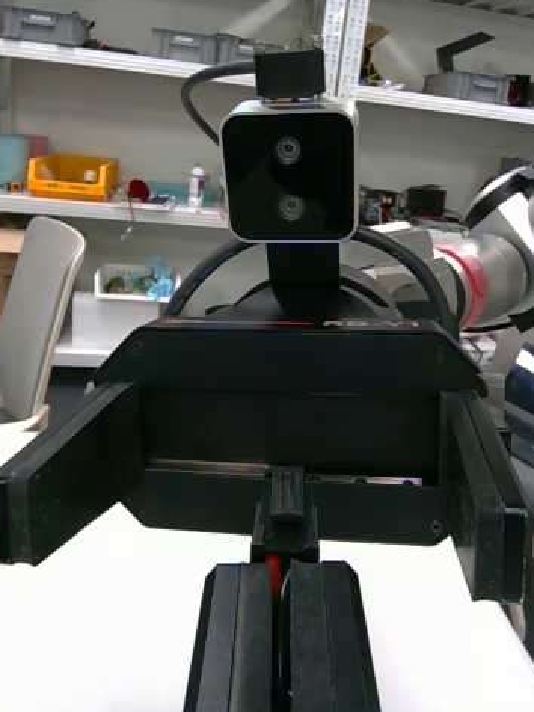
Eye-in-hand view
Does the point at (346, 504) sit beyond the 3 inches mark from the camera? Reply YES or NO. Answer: YES
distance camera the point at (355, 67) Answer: Roughly 2.259 metres.
